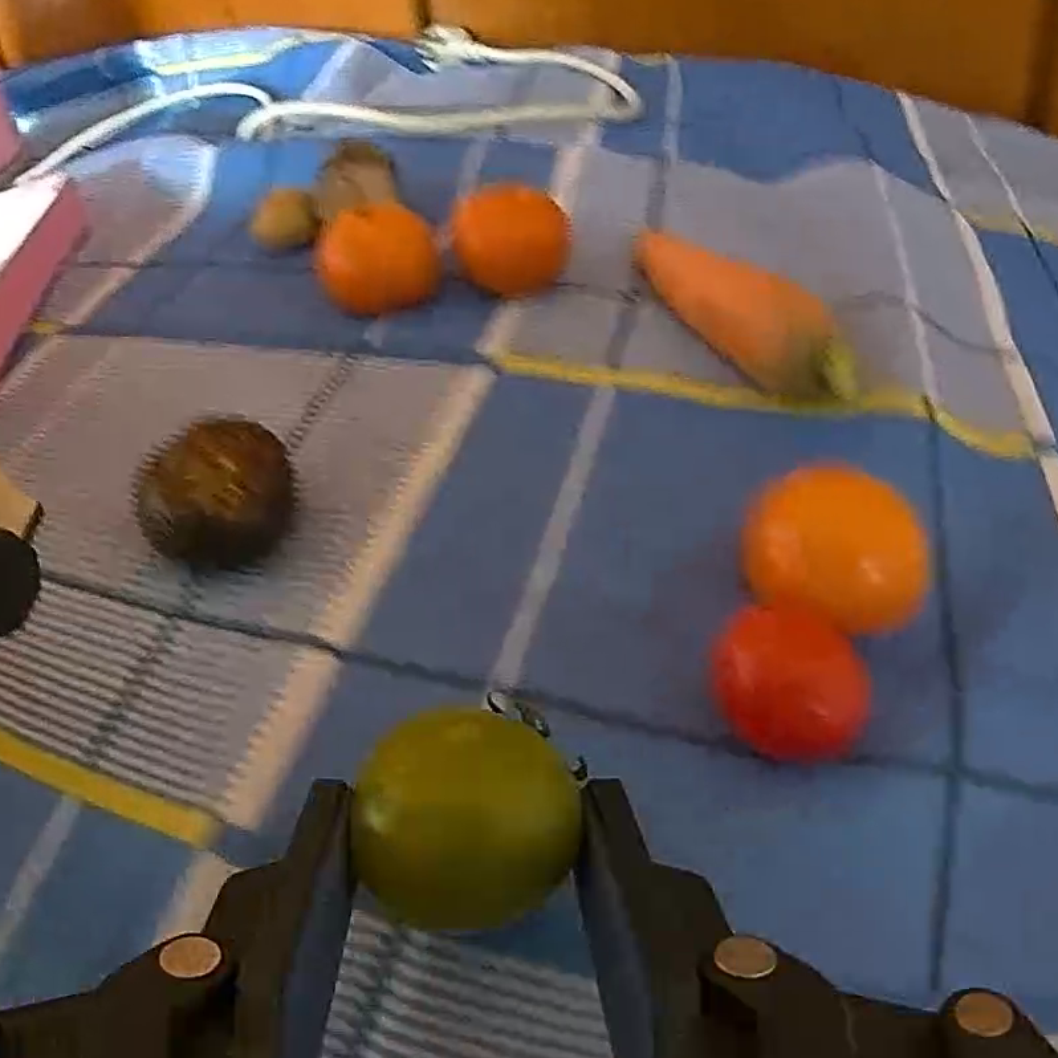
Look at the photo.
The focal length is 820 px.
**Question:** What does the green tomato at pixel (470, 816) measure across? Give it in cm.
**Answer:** 3.1

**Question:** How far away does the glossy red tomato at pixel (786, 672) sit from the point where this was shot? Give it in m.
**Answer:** 0.134

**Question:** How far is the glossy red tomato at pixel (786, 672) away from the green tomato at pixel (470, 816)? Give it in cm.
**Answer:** 6.7

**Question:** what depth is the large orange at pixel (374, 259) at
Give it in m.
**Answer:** 0.244

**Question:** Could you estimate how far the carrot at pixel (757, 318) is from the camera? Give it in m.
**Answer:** 0.202

